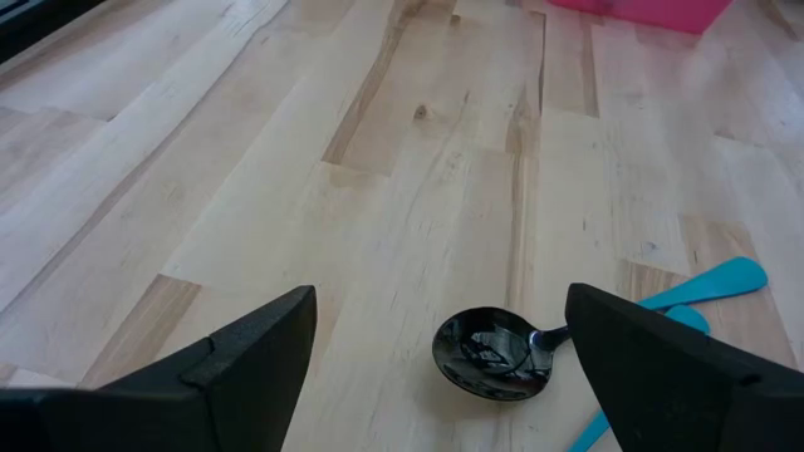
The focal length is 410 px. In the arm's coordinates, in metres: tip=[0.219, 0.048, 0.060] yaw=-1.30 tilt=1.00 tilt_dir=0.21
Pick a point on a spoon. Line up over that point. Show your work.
Spoon: pixel (493, 352)
Where the gripper would land: (413, 386)
Gap right in the picture: about 0.028 m
Gap up in the picture: about 0.007 m
Picture right, in the arm's axes = (cos(yaw), sin(yaw)) = (cos(-1.30), sin(-1.30)) = (0.267, -0.964)
Picture up, in the arm's axes = (-sin(yaw), cos(yaw)) = (0.964, 0.267)
Move = gap right * picture right + gap up * picture up = 0.028 * (0.267, -0.964) + 0.007 * (0.964, 0.267) = (0.014, -0.025) m
Target = tip + move = (0.219, 0.048) + (0.014, -0.025) = (0.233, 0.023) m
Distance to move = sqrt(0.014^2 + (-0.025)^2) = 0.029 m
Lined up before the move (within 0.02 m)? 0.029 >= 0.02, so no
